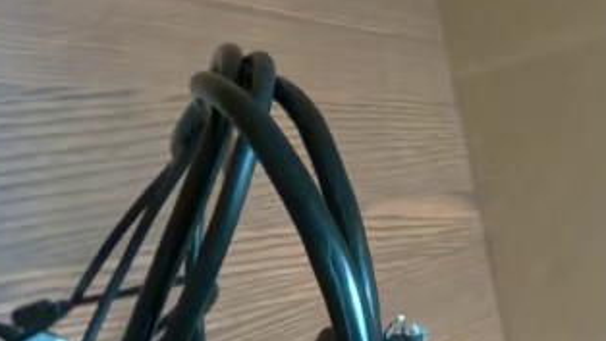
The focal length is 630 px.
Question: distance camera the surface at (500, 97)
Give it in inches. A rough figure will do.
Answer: around 32 in

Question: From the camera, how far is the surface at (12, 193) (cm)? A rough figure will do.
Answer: around 42 cm

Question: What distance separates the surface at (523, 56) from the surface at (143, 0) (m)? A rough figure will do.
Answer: around 0.49 m

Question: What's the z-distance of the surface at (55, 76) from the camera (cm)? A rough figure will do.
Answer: around 45 cm

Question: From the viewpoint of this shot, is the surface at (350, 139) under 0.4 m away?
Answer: no

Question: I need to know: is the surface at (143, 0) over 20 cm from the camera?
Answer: yes

